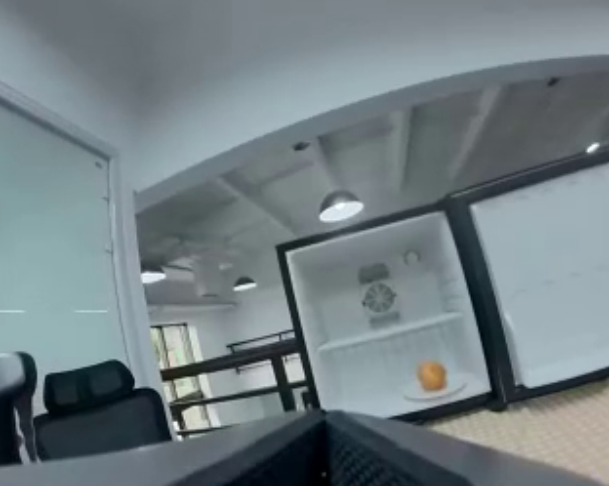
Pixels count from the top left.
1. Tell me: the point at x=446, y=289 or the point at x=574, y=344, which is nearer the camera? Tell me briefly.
The point at x=574, y=344 is nearer the lens.
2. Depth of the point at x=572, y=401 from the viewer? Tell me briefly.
The point at x=572, y=401 sits about 15.5 inches away.
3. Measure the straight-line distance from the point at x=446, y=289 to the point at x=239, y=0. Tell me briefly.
roughly 100.0 inches
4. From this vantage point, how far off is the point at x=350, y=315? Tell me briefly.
About 31.9 inches from the camera.
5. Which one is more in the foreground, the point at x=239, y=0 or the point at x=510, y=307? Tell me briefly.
The point at x=510, y=307, I think.
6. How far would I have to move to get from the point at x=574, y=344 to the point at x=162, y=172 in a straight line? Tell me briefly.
roughly 84.3 inches
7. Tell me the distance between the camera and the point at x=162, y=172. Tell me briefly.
Depth: 72.7 inches.
